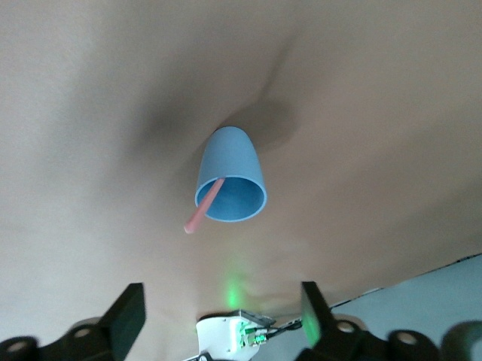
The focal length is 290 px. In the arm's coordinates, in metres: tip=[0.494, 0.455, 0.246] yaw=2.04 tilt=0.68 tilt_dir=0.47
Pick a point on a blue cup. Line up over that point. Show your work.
Blue cup: at (230, 158)
Where the gripper would land: (229, 84)
Error right in the picture ≈ 0.000 m
Error up in the picture ≈ -0.048 m
Picture right, in the arm's axes = (cos(yaw), sin(yaw)) = (cos(2.04), sin(2.04)) = (-0.452, 0.892)
Picture up, in the arm's axes = (-sin(yaw), cos(yaw)) = (-0.892, -0.452)
Move = error right * picture right + error up * picture up = 0.000 * (-0.452, 0.892) + (-0.048) * (-0.892, -0.452) = (0.043, 0.022) m
Goal = tip + move = (0.494, 0.455) + (0.043, 0.022) = (0.537, 0.477) m
Length of the move = sqrt(0.043^2 + 0.022^2) = 0.048 m
Lined up to begin with (within 0.02 m)? 0.048 >= 0.02, so no
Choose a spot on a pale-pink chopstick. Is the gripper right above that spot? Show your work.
Pale-pink chopstick: at (193, 223)
Where the gripper would land: (229, 84)
Error right in the picture ≈ -0.034 m
Error up in the picture ≈ -0.066 m
Picture right, in the arm's axes = (cos(yaw), sin(yaw)) = (cos(2.04), sin(2.04)) = (-0.452, 0.892)
Picture up, in the arm's axes = (-sin(yaw), cos(yaw)) = (-0.892, -0.452)
Move = error right * picture right + error up * picture up = -0.034 * (-0.452, 0.892) + (-0.066) * (-0.892, -0.452) = (0.074, 0.000) m
Goal = tip + move = (0.494, 0.455) + (0.074, 0.000) = (0.568, 0.455) m
Length of the move = sqrt(0.074^2 + 0.000^2) = 0.074 m
Lined up (within 0.02 m)? 0.074 >= 0.02, so no
